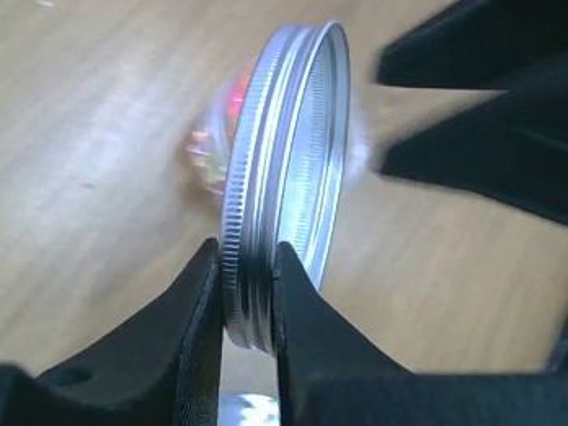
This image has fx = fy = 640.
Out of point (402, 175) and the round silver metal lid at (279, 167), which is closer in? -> round silver metal lid at (279, 167)
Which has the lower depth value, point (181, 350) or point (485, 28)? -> point (181, 350)
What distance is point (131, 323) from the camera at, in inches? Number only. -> 3.8
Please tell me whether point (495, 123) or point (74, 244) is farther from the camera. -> point (74, 244)
